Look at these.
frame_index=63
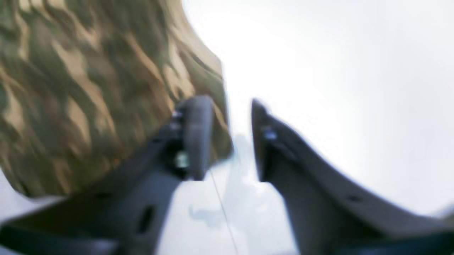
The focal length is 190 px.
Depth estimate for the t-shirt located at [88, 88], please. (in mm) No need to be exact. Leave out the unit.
192
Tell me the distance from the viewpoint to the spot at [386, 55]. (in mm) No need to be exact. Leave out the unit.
198
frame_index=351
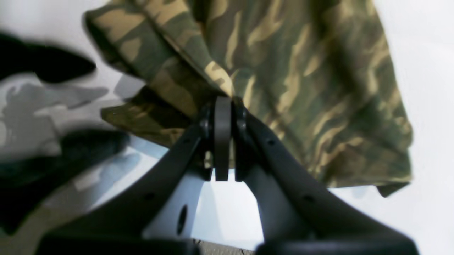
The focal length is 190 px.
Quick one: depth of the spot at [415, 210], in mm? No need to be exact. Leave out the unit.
258
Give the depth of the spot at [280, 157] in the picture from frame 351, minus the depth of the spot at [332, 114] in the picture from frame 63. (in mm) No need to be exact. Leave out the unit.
-134
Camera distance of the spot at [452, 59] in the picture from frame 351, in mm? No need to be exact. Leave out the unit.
284
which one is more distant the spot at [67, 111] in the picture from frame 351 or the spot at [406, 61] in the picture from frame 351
spot at [406, 61] in the picture from frame 351
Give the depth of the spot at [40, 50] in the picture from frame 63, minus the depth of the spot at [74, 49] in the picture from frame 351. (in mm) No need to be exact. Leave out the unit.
-30
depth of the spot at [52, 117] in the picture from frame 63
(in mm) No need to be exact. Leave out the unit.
194
